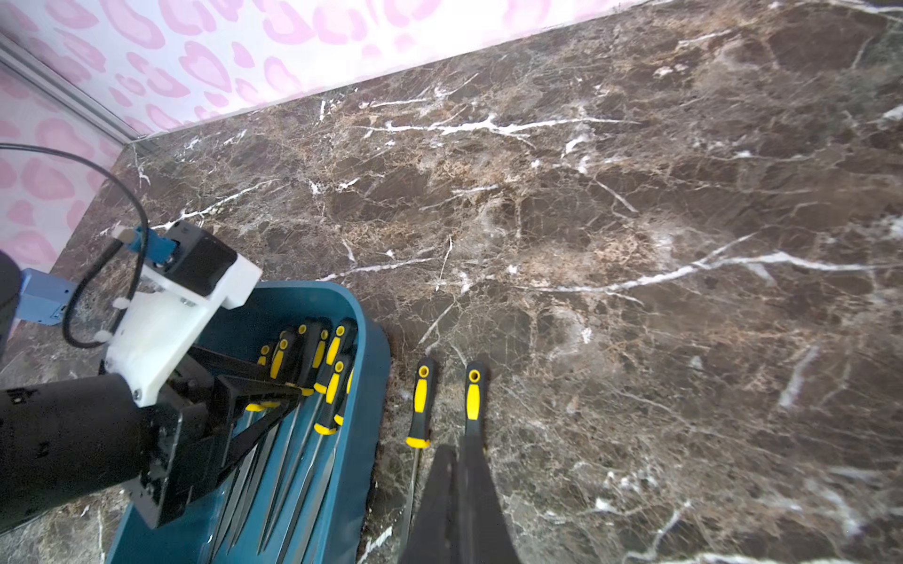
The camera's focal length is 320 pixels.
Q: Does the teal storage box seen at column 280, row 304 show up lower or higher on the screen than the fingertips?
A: Higher
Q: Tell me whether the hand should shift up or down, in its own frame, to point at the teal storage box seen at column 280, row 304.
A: Down
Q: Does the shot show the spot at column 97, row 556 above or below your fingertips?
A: Below
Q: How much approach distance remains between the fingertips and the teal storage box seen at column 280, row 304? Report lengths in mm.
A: About 178 mm
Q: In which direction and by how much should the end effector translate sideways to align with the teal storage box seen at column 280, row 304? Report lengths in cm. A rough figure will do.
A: 15 cm left
